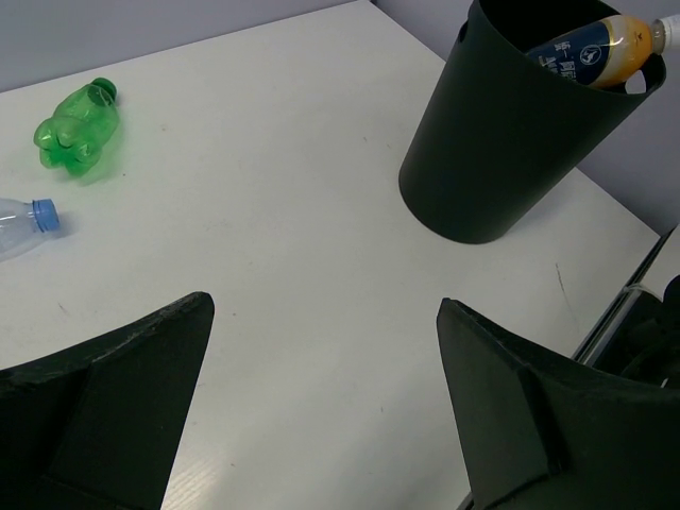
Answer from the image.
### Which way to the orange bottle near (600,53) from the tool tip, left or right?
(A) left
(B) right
(B)

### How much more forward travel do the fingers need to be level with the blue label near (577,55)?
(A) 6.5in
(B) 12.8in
(B)

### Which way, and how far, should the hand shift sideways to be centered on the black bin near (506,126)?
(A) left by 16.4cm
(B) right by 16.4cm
(B)

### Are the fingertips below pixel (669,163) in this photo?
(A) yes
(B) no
(A)

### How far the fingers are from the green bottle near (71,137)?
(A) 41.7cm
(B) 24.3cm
(A)

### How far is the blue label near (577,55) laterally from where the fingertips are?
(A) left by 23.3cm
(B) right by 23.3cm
(B)

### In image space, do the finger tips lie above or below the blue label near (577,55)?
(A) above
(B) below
(B)

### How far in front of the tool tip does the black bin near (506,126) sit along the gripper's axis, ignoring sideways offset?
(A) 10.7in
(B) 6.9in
(A)

